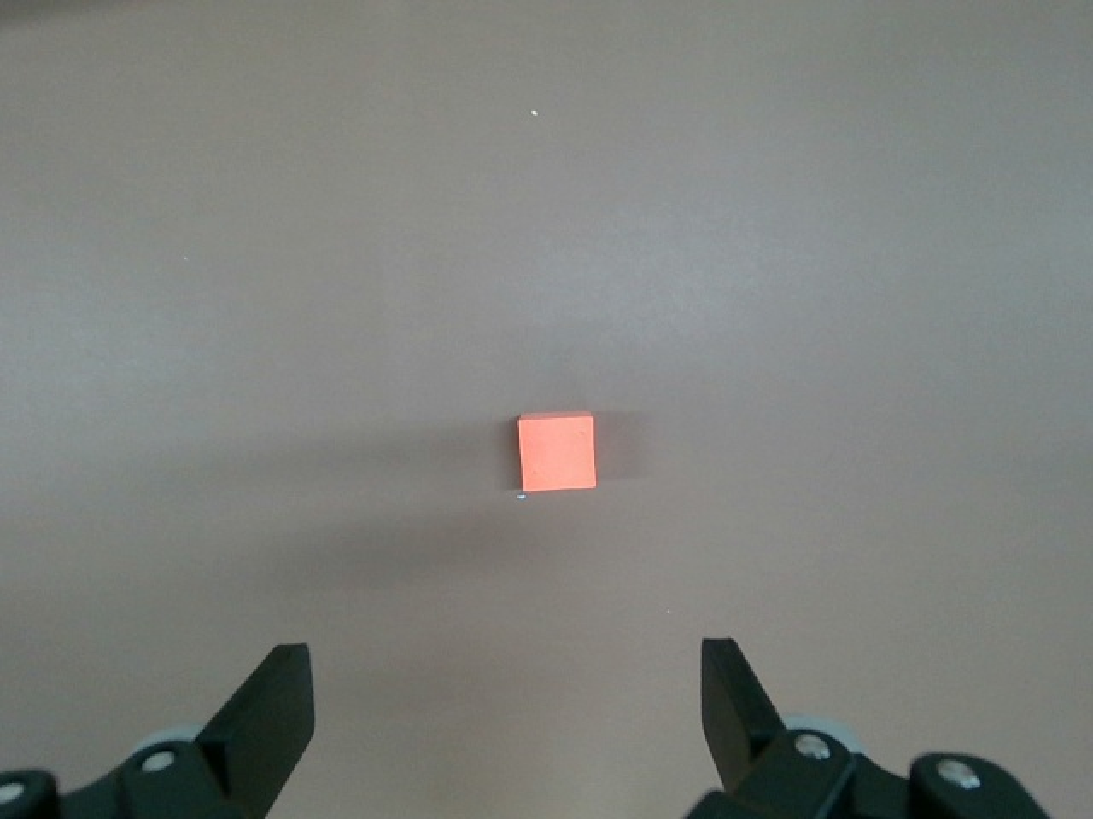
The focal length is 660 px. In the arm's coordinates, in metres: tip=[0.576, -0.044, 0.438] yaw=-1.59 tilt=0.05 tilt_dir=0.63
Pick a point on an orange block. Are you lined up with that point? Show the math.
Orange block: at (559, 451)
Where the gripper would land: (547, 447)
Offset right in the image ≈ 0.010 m
Offset up in the image ≈ -0.003 m
Image right, in the arm's axes = (cos(yaw), sin(yaw)) = (cos(-1.59), sin(-1.59)) = (-0.019, -1.000)
Image up, in the arm's axes = (-sin(yaw), cos(yaw)) = (1.000, -0.019)
Move = offset right · image right + offset up · image up = 0.010 · (-0.019, -1.000) + (-0.003) · (1.000, -0.019) = (-0.003, -0.010) m
Target = tip + move = (0.576, -0.044) + (-0.003, -0.010) = (0.573, -0.054) m
Distance to move = √((-0.003)² + (-0.010)²) = 0.010 m
Lined up (within 0.02 m)? 0.010 < 0.02, so yes
